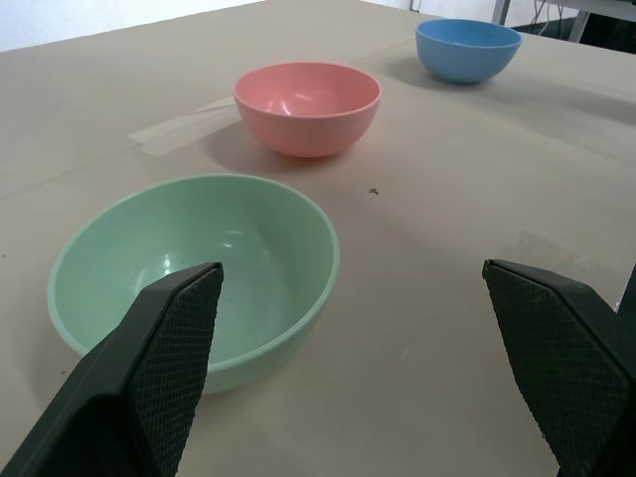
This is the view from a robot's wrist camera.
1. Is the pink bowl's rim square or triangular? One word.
Round
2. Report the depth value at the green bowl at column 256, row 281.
Estimated at 229 mm.
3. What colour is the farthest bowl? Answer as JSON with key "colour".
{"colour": "blue"}
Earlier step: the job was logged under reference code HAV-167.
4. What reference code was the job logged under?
The job was logged under reference code HAV-167.
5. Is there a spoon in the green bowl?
No, the green bowl is empty.
